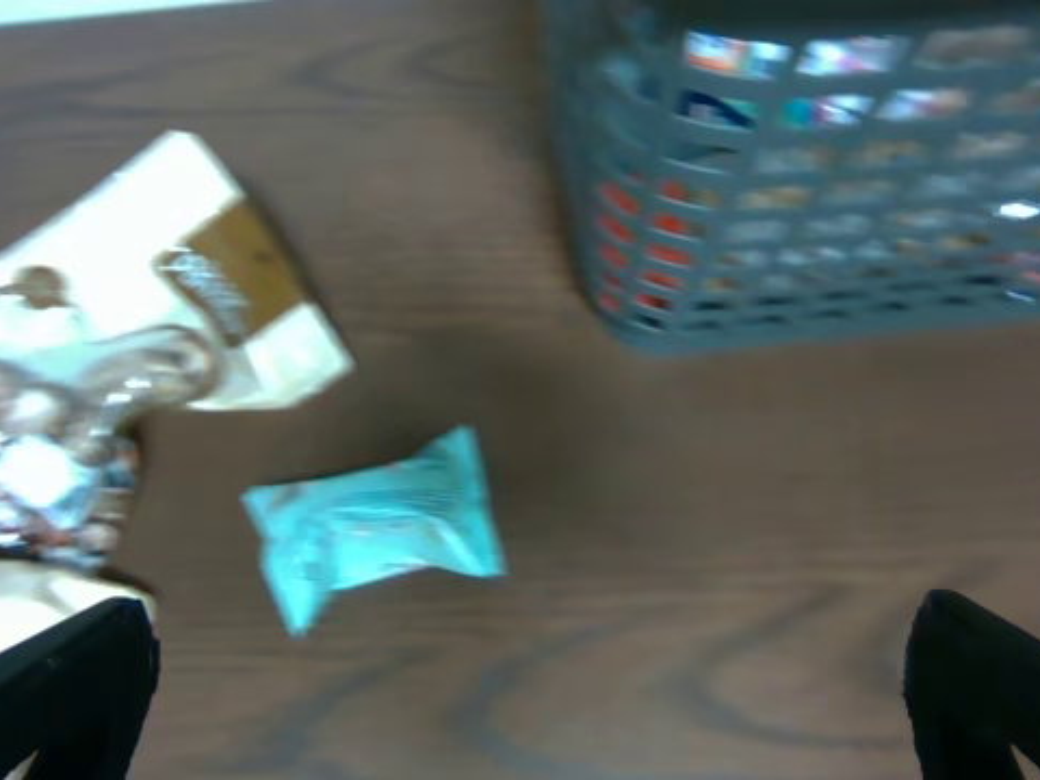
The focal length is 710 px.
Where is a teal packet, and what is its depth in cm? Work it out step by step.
Location: (362, 527)
Edges: (263, 565), (488, 498)
Span in pixels = sqrt((488 - 263)**2 + (565 - 498)**2) = 235 px
Real span ~ 11.7 cm
Distance from the camera = focal length * real span / span in pixels = 710 * 11.7 / 235 = 35.3 cm
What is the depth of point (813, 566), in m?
0.371
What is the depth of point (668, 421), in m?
0.408
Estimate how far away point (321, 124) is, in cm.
51.7
